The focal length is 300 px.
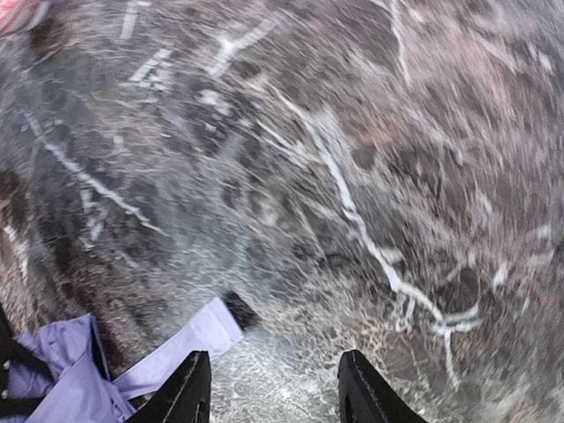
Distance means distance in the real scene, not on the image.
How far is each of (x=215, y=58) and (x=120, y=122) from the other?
3.57 inches

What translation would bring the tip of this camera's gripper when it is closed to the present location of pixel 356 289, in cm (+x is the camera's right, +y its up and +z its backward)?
(4.7, 0.7, -7.3)

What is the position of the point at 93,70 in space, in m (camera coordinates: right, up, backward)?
(-0.168, 0.133, -0.226)

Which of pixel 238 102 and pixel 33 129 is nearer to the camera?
pixel 238 102

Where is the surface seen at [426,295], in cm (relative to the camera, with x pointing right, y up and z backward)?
(9.0, -4.9, -15.7)

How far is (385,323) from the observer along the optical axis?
0.162 meters

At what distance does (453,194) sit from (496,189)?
32mm

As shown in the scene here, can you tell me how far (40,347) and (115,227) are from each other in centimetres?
11.4

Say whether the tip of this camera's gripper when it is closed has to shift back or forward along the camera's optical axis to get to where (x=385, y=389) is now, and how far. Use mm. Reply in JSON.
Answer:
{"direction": "back", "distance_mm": 26}

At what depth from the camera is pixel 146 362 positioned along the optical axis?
193 millimetres

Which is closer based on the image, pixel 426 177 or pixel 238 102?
pixel 426 177

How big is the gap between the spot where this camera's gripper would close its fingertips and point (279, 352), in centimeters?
8.8

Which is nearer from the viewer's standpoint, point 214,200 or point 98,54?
point 214,200

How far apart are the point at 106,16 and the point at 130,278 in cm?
26.0

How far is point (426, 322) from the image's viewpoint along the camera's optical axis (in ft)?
0.512

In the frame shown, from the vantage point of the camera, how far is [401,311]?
16.0 cm

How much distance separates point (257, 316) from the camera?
178 mm

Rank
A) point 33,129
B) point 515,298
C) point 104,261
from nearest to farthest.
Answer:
1. point 515,298
2. point 104,261
3. point 33,129

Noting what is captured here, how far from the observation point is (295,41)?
7.28 inches

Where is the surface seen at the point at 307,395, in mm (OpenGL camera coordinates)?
(22, -117, -168)

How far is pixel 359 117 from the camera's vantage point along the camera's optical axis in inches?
6.80

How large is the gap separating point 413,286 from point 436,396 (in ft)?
0.258

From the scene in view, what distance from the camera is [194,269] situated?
0.190 m

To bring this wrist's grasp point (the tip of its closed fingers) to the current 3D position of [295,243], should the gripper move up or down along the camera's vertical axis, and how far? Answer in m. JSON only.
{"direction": "up", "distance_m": 0.034}

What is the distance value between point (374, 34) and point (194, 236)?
0.597 ft

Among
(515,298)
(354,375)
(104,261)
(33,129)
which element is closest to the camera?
(354,375)

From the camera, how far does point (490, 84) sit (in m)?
0.154
